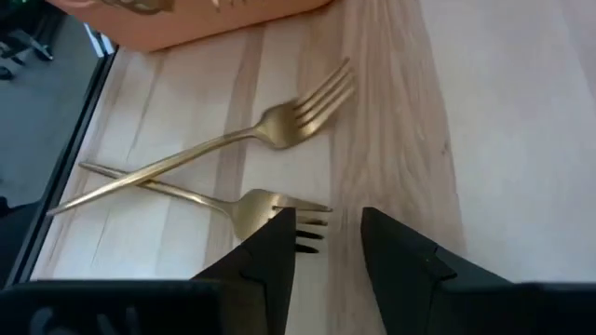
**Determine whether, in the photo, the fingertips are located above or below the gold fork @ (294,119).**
below

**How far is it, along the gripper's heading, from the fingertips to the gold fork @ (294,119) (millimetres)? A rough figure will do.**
43

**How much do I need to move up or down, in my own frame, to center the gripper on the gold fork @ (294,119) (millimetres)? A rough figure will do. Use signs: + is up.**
27

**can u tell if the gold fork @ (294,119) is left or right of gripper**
left

